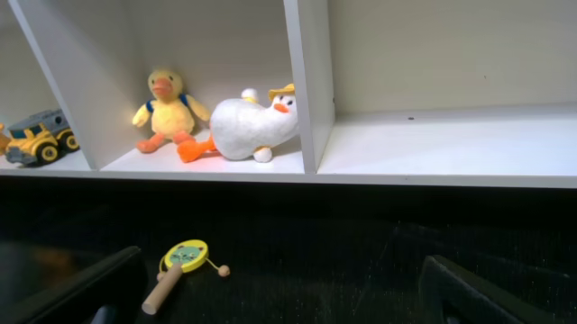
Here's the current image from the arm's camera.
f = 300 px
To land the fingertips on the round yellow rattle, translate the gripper 122 millimetres left, 185 millimetres down and 176 millimetres forward.
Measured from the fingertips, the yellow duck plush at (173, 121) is 412 millimetres away.
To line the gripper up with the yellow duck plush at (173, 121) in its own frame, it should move 183 millimetres left and 83 millimetres down.
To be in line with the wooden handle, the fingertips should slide 133 millimetres left.
